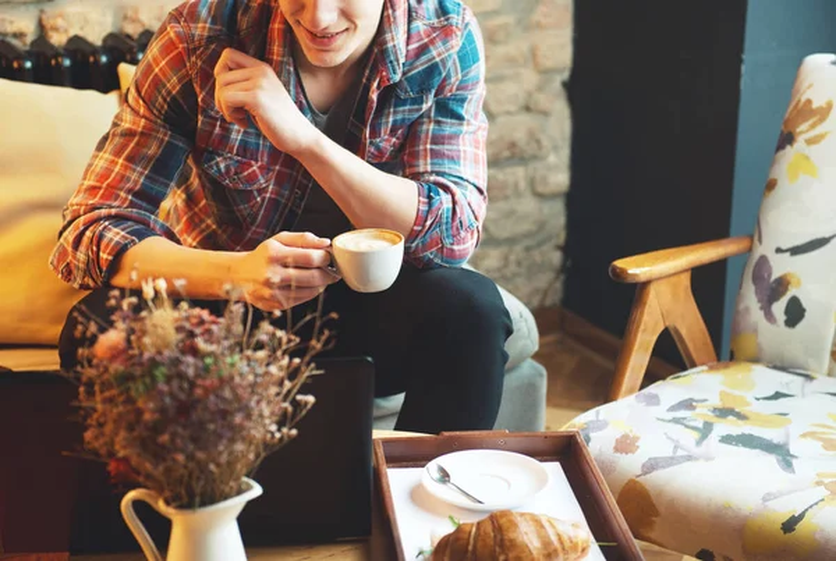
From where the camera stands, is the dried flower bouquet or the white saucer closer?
dried flower bouquet
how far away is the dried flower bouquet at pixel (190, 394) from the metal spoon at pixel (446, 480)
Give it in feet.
1.6
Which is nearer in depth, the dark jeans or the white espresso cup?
white espresso cup
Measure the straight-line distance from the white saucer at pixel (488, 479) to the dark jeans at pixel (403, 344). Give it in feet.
1.4
